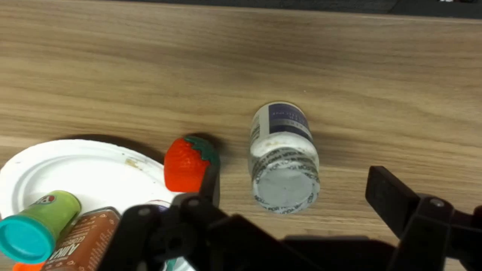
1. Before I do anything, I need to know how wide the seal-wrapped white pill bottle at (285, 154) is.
Close to 4.4 centimeters.
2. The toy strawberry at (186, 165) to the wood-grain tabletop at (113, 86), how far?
It's about 9.1 centimeters.
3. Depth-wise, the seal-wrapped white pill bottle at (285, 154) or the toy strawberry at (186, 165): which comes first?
Looks like the seal-wrapped white pill bottle.
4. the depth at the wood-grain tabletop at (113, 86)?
Somewhere near 22.8 centimeters.
